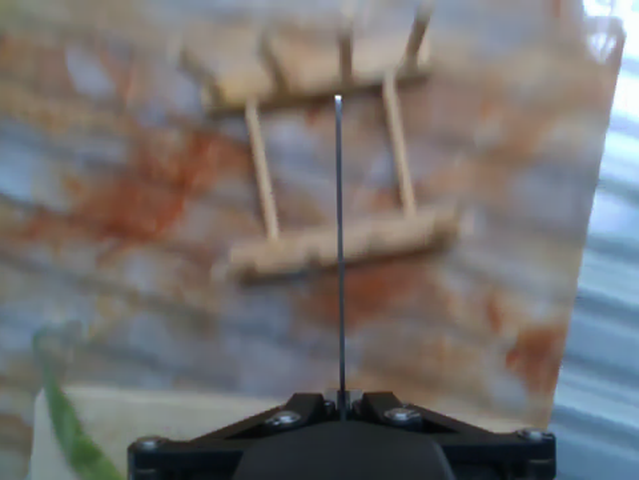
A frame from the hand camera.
Please report the distance between the lens and pixel (x=400, y=199).
Estimated at 0.405m.
Please give distance of pixel (x=248, y=144) from pixel (x=129, y=28).
I get 0.111m.
How far into the scene is pixel (x=635, y=62), counting from the camera?
0.395m.
What's the depth to pixel (x=37, y=191)?
Somewhere near 0.422m.
